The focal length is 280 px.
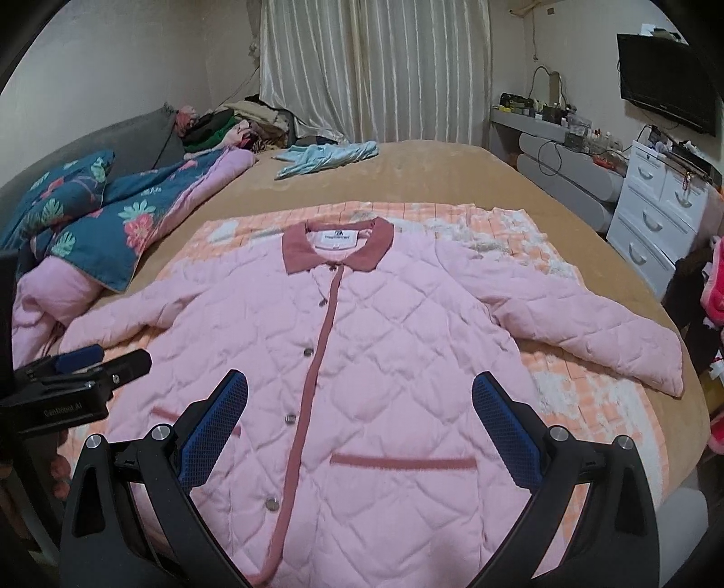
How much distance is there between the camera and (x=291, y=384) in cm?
31.2

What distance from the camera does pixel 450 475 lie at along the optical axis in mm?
212

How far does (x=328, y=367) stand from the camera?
33.2cm

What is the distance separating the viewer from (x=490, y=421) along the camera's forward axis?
88mm

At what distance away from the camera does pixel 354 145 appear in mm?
1298

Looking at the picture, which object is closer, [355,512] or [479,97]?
[355,512]

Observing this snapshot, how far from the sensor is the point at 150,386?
29.3 centimetres

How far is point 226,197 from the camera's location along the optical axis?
989 mm

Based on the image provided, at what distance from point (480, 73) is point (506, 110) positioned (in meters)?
0.449

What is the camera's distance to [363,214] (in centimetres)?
68.2

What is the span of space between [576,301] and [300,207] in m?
0.749

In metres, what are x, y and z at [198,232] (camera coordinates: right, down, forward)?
(-0.502, -0.202, 0.742)

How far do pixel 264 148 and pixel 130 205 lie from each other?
61.21 inches

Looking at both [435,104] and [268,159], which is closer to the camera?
[268,159]

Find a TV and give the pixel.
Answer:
(665, 82)

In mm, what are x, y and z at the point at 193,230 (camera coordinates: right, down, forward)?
(-550, -220, 779)

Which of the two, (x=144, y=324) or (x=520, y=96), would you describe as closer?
(x=144, y=324)

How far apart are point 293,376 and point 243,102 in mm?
2532
